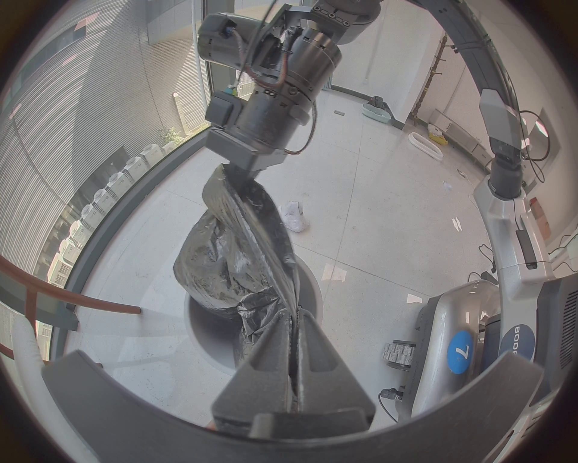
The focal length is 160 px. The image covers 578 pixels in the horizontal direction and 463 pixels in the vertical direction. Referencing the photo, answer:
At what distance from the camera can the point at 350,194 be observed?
718mm

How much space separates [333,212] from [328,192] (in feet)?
0.378

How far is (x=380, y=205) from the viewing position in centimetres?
70.8

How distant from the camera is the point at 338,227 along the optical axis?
615 mm

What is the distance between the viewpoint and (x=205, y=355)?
17.8 cm

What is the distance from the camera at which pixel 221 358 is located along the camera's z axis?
0.194 m

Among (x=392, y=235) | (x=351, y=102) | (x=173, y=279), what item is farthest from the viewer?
(x=351, y=102)

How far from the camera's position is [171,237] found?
1.708 feet

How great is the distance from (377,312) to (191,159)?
3.756 feet

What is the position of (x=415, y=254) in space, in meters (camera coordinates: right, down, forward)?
(0.569, 0.100, 0.581)

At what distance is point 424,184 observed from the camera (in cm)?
88.9

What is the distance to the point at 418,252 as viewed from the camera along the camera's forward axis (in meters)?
0.587

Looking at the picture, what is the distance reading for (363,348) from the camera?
393 mm

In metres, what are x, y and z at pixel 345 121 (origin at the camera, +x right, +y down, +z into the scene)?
(0.550, -1.066, 1.265)

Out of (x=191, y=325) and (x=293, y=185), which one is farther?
(x=293, y=185)

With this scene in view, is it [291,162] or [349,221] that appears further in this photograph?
[291,162]

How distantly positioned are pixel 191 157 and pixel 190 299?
2.881 ft

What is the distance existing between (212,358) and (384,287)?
564 millimetres

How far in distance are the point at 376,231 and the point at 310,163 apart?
496 mm

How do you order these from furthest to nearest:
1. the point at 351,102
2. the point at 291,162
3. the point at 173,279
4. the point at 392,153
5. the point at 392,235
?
1. the point at 351,102
2. the point at 392,153
3. the point at 291,162
4. the point at 392,235
5. the point at 173,279

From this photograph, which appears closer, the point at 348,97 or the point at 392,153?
the point at 392,153

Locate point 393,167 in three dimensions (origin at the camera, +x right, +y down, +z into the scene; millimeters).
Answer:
(736, -449, 922)

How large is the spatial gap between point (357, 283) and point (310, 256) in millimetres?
190
